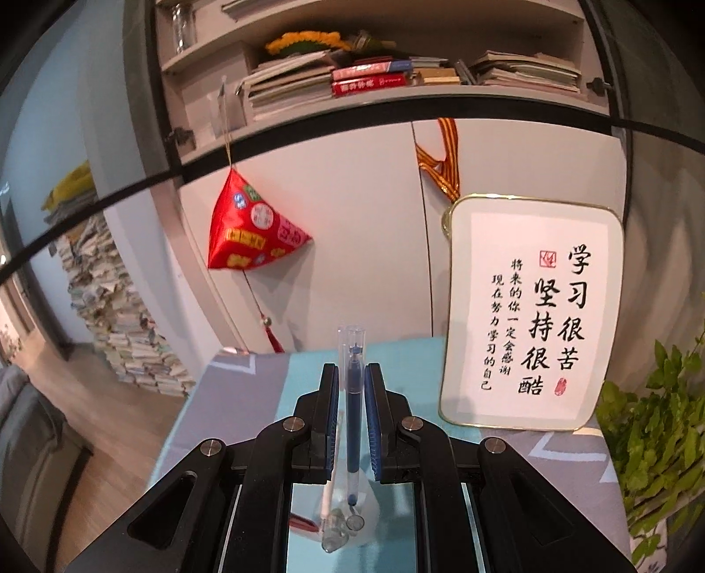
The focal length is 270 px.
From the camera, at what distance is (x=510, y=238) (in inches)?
8.40

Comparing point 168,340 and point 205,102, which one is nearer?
point 205,102

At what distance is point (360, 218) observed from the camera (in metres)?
0.499

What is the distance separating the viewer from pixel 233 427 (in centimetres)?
31.7

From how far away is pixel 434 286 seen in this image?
22.30 inches

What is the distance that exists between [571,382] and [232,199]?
1.809 ft

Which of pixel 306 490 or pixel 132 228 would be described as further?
pixel 132 228

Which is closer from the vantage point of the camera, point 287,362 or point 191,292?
point 287,362

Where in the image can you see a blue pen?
(354,414)

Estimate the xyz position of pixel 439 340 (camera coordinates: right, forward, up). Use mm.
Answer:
(132, 384, -58)

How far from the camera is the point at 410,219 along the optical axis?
0.489m

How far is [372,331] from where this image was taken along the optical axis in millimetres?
654

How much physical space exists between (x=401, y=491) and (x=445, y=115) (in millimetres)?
556

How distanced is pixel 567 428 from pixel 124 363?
1.683m

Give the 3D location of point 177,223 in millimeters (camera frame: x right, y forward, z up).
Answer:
(-399, 519, 179)

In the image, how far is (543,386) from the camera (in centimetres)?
21.6

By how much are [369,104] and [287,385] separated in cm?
48.7

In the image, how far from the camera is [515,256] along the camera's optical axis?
8.43 inches
